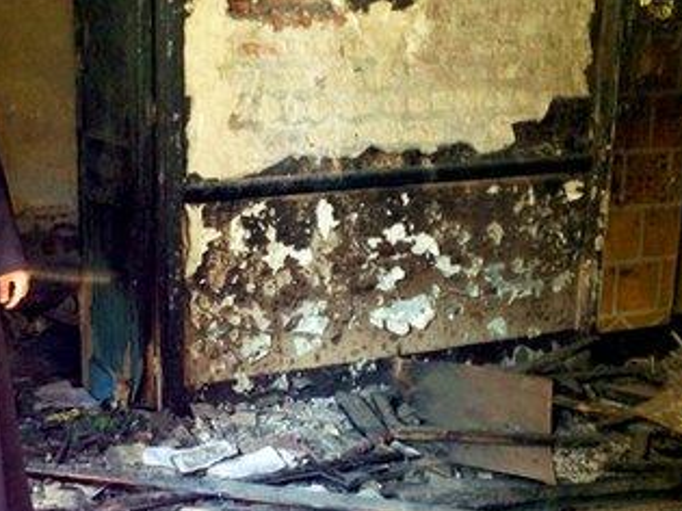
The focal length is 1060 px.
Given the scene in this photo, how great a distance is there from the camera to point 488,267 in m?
4.80

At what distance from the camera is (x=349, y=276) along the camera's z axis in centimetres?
449

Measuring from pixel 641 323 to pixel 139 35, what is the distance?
280cm

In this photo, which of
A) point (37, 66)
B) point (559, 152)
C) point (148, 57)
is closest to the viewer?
point (148, 57)

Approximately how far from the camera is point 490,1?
4.51 m

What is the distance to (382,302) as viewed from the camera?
4.60 metres

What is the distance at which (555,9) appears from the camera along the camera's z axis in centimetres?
468

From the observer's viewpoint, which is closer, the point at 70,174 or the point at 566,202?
the point at 566,202

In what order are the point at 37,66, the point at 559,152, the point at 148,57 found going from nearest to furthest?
the point at 148,57 → the point at 559,152 → the point at 37,66

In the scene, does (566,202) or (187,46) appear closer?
(187,46)

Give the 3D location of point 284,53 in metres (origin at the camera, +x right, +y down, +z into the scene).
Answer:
(-0.22, -0.80, 4.15)

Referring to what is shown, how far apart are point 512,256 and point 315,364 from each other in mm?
1039

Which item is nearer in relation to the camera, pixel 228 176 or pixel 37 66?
pixel 228 176

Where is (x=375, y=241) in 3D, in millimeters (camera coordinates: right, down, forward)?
(144, -60, 4511)

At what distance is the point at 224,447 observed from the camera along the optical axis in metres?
4.05

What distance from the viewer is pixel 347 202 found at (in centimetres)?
441

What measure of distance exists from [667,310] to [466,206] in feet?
4.25

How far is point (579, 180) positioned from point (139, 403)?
7.26ft

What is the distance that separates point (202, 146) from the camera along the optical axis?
4075 mm

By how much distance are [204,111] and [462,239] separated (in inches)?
52.2

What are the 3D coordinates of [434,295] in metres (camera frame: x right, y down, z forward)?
(0.40, 0.18, 4.70)

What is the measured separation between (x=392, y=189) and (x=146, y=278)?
111cm

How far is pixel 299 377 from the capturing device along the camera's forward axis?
14.8ft
